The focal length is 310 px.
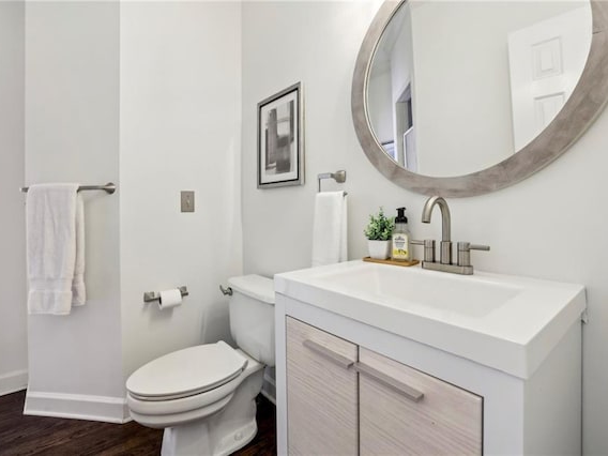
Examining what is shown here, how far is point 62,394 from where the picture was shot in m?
1.56

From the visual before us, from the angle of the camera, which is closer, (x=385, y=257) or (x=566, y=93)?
(x=566, y=93)

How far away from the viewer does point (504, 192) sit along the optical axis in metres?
0.93

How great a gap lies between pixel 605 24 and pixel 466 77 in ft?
1.04

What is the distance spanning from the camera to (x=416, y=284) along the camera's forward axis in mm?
981

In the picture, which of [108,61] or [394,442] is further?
[108,61]

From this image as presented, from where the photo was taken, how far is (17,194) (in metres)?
1.74

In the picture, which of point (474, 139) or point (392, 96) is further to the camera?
point (392, 96)

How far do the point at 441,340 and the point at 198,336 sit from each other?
155 cm

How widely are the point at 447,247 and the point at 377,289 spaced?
0.88ft

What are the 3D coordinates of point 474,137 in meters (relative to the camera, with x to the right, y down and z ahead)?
(0.54, -0.29, 0.99)

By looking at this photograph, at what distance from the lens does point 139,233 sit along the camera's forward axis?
5.13 ft

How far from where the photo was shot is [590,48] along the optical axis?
791 millimetres

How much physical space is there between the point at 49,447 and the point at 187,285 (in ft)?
2.95

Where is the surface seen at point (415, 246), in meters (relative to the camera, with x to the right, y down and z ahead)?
(0.41, 0.07, 1.14)

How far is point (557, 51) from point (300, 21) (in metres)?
1.13

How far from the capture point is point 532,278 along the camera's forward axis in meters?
0.88

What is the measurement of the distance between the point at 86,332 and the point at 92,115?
1.11 meters

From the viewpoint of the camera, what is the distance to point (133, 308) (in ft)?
5.07

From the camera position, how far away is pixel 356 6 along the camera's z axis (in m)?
1.29

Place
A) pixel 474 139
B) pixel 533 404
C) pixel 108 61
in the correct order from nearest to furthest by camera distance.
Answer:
pixel 533 404 → pixel 474 139 → pixel 108 61

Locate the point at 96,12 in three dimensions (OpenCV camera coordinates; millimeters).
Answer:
(-1044, -1085, 1501)

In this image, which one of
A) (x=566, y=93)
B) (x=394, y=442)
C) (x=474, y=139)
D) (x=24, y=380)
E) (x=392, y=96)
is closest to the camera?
(x=394, y=442)
